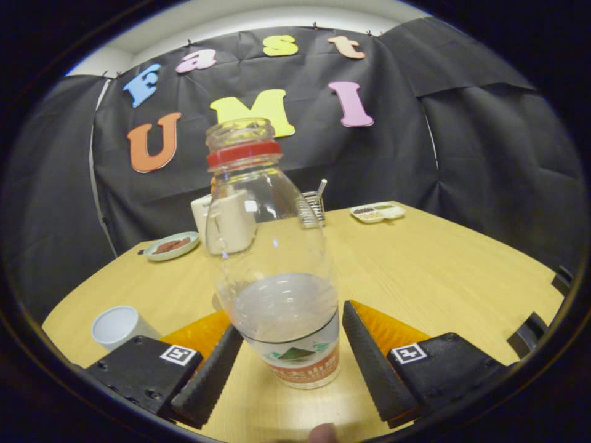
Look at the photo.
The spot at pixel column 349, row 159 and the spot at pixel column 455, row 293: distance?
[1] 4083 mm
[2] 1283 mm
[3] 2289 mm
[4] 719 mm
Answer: [4]
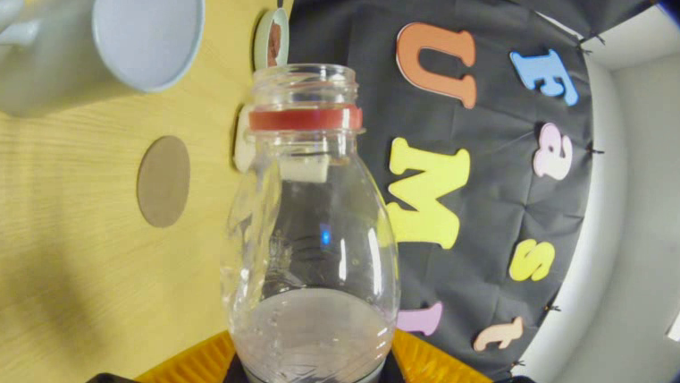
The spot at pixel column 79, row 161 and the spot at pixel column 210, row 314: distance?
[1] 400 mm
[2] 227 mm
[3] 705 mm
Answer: [1]
